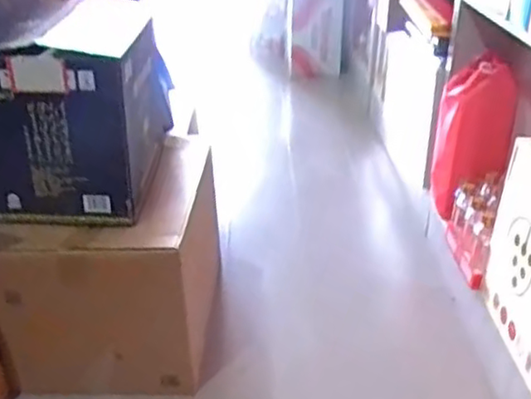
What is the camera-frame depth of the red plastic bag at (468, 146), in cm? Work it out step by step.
Edges: (470, 62), (448, 220)
Physical span across the view ≈ 35.5 cm
Span in the image = sqrt((470 - 448)^2 + (220 - 62)^2) = 160 px
Focal length ≈ 640 px
Distance from the camera = focal length * physical span / span in the image = 640 * 35.5 / 160 = 142.0 cm
